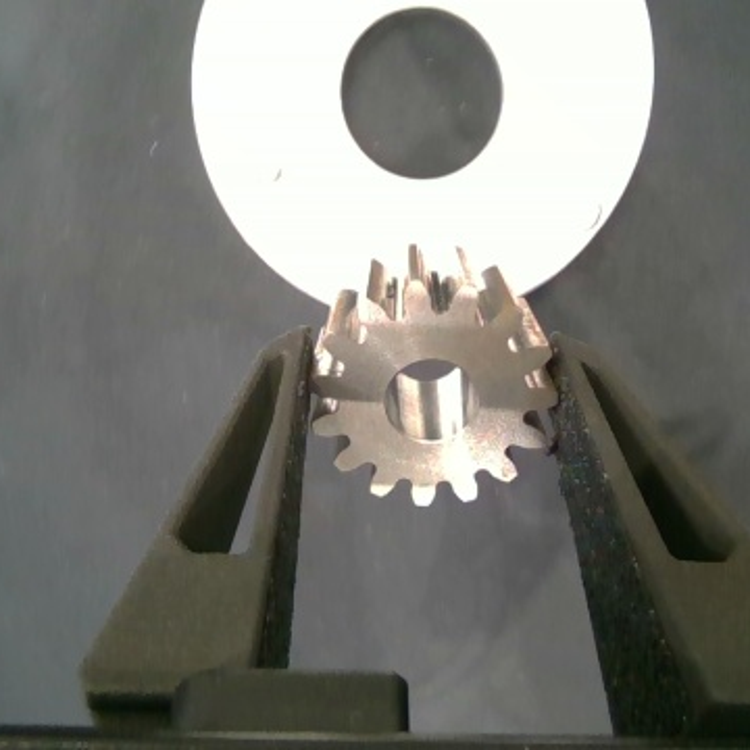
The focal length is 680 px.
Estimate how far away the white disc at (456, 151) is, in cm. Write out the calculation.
Real size ≈ 13.6 cm
Endpoints: (203, 151), (638, 151)
Apparent size = 638 − 203 = 435 px
Distance = focal length × real size ÷ apparent size = 680 × 13.6 ÷ 435 = 21.3 cm
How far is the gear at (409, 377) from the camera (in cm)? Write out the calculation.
Real size ≈ 3.9 cm
Endpoints: (315, 377), (546, 377)
Apparent size = 546 − 315 = 231 px
Distance = focal length × real size ÷ apparent size = 680 × 3.9 ÷ 231 = 11.5 cm
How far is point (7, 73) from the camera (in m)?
0.211
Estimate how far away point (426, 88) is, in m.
0.210
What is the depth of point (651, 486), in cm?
9.3
